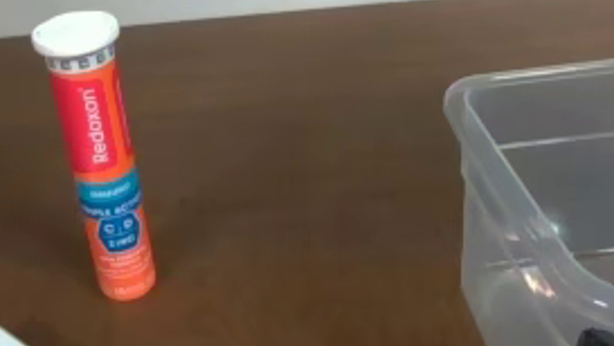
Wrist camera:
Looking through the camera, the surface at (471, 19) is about 58.5 cm away.
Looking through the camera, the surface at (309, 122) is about 46.6 cm away.
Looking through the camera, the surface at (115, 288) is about 33.8 cm away.
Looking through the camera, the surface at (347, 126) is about 46.2 cm away.
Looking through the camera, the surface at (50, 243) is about 37.7 cm away.
